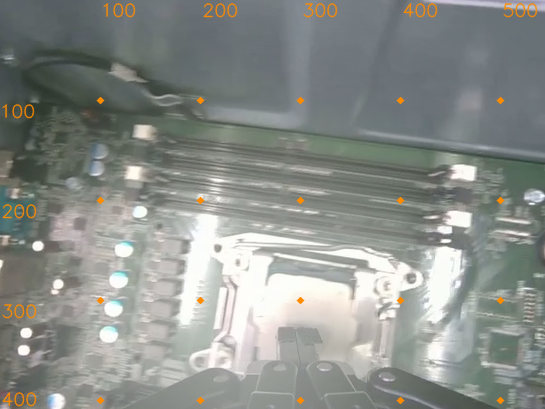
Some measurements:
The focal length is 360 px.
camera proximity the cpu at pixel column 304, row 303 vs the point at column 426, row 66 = point at column 426, row 66
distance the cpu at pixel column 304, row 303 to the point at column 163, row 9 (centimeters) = 12.9
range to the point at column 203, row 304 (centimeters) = 18.0
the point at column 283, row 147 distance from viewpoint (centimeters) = 18.3
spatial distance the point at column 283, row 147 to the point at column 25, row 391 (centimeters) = 17.3
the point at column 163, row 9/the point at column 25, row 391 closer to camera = point at column 163, row 9
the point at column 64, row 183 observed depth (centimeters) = 19.3
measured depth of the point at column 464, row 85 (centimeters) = 11.4
